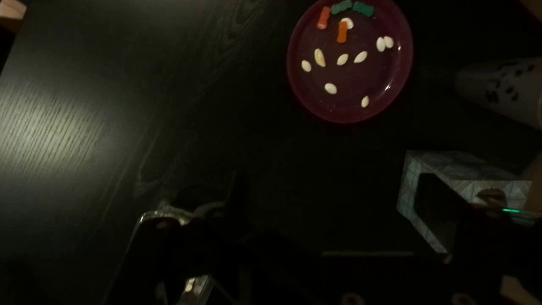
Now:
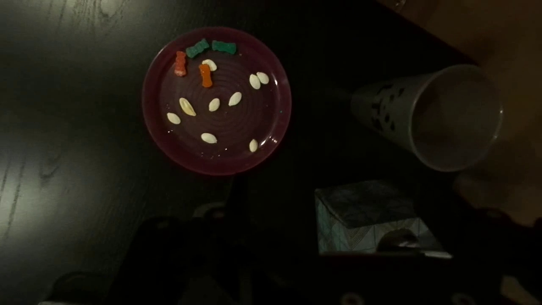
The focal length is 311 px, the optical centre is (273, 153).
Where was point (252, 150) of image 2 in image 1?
[363, 105]
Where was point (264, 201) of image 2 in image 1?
[360, 152]
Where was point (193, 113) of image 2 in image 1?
[323, 64]
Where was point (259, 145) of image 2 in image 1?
[370, 103]
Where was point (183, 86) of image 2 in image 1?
[321, 38]
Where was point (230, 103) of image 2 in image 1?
[355, 60]
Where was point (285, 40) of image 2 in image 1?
[414, 11]
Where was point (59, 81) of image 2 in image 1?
[219, 18]
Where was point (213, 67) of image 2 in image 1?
[350, 26]
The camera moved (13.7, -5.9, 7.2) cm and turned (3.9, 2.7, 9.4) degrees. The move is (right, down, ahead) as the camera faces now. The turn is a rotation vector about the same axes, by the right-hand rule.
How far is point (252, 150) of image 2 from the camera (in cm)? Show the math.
In image 1: (363, 105)
Lens distortion: small
Without the rotation = (363, 105) rotated by (-3.9, -2.7, -9.4) degrees = (340, 114)
Shift in x = 340 - 252 = 88 px
Pixels from centre = 340 - 273 = 67 px
Depth = (focal length × move right - pixels from centre × move ahead) / shift = (311 × 13.7 - 67 × 7.2) / 88 = (4260.7 - 482.4) / 88 = 3778.3 / 88 = 42.9 cm
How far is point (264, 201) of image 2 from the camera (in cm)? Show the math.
In image 1: (360, 152)
Lens distortion: small
Without the rotation = (360, 152) rotated by (-3.9, -2.7, -9.4) degrees = (345, 160)
Shift in x = 345 - 264 = 81 px
Pixels from centre = 345 - 273 = 72 px
Depth = (focal length × move right - pixels from centre × move ahead) / shift = (311 × 13.7 - 72 × 7.2) / 81 = (4260.7 - 518.4) / 81 = 3742.3 / 81 = 46.2 cm
